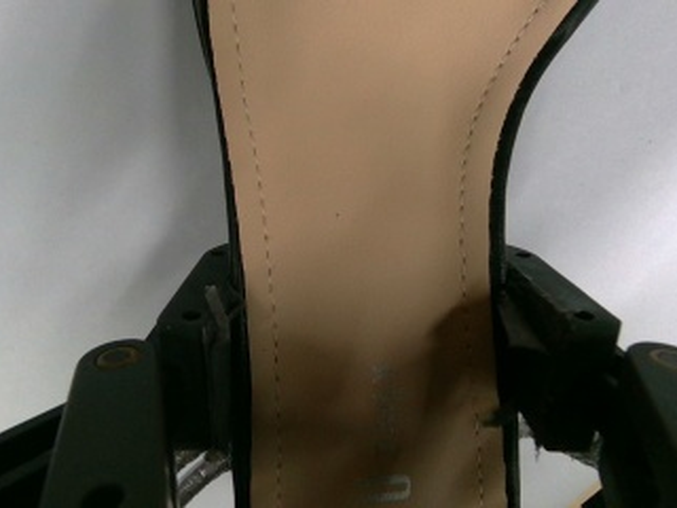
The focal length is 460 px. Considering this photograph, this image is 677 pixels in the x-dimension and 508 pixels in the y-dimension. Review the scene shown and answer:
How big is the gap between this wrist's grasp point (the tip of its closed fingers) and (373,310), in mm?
36

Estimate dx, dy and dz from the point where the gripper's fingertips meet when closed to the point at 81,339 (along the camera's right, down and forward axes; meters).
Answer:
(-0.073, 0.015, 0.003)

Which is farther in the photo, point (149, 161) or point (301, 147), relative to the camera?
point (149, 161)

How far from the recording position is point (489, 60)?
0.233 feet

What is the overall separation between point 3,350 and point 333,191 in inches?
3.99

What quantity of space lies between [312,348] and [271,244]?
0.019 metres

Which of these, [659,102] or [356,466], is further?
[659,102]

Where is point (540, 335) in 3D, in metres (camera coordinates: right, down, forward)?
(0.033, 0.013, 0.075)

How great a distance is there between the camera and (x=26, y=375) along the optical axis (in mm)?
118

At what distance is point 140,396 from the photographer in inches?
2.37

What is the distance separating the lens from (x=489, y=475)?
79 millimetres

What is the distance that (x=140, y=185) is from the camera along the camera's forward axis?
0.105 meters

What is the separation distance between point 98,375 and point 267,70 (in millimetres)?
51

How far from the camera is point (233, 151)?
71mm

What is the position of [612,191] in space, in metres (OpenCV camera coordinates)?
(0.068, -0.016, 0.116)

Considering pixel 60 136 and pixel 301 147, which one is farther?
pixel 60 136

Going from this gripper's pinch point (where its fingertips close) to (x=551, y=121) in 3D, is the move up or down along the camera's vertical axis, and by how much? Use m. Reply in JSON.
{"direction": "up", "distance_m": 0.039}

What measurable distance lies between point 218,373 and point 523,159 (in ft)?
0.280

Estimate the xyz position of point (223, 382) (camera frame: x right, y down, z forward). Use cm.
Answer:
(-1.9, 2.1, 7.4)

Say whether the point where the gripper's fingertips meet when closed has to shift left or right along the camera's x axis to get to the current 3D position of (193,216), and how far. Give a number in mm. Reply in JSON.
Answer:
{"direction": "left", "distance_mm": 42}

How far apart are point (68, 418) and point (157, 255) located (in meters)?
0.060

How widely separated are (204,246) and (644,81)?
111 millimetres

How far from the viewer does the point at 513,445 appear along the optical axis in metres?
0.079

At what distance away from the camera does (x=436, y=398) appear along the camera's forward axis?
0.079 meters

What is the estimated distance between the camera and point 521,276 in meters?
0.083
